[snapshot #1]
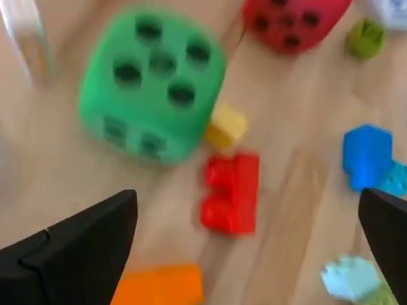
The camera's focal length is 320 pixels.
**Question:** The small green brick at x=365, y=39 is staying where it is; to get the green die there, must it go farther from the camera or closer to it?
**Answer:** Farther

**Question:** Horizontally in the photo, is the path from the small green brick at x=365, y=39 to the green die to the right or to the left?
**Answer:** Left

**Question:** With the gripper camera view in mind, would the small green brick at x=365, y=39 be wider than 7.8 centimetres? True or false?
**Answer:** False

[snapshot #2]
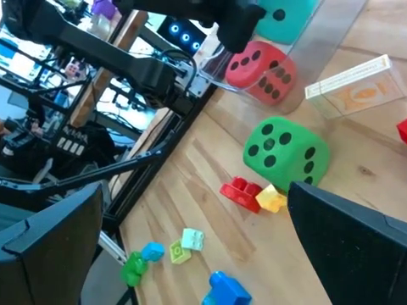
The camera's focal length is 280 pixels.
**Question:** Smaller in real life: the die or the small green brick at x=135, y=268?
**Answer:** The small green brick

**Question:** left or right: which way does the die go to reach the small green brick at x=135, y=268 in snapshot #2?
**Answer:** Left

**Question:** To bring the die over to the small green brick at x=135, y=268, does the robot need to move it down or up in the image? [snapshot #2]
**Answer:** Down

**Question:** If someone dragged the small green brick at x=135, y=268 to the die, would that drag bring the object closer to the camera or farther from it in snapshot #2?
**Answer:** Closer

